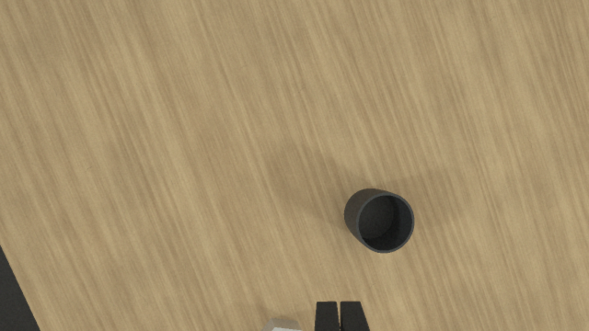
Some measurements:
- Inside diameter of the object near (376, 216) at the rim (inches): 1.7
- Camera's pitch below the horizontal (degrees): 79
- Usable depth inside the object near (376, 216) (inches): 1.4
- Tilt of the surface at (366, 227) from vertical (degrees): 90
